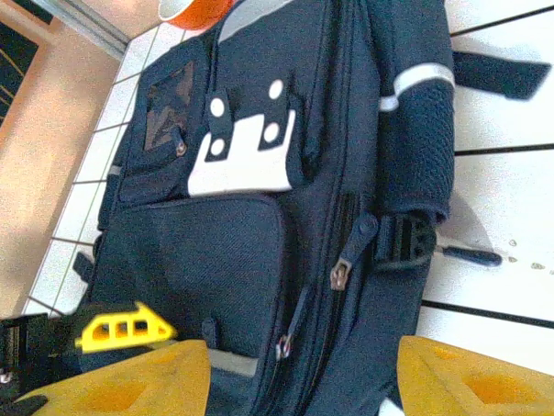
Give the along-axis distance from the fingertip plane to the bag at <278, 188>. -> Approximately 15.5 centimeters.
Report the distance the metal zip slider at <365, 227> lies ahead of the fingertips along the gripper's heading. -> Approximately 11.0 centimeters.
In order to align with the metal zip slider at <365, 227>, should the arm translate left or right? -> Right.
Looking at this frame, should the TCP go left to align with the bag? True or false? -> True.
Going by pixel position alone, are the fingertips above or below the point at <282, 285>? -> Below.
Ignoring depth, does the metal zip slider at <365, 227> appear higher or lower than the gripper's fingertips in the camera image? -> Higher.
